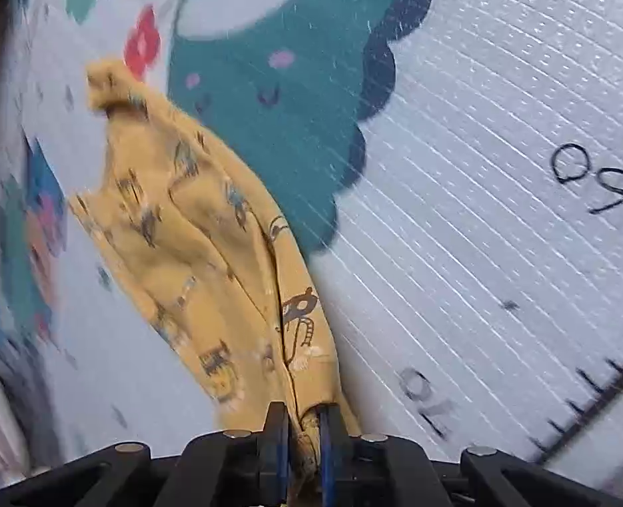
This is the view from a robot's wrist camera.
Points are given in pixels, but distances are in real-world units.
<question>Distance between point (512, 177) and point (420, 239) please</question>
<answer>approximately 42mm</answer>
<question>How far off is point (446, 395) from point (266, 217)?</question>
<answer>approximately 104mm</answer>
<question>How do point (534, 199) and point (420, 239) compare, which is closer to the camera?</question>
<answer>point (534, 199)</answer>
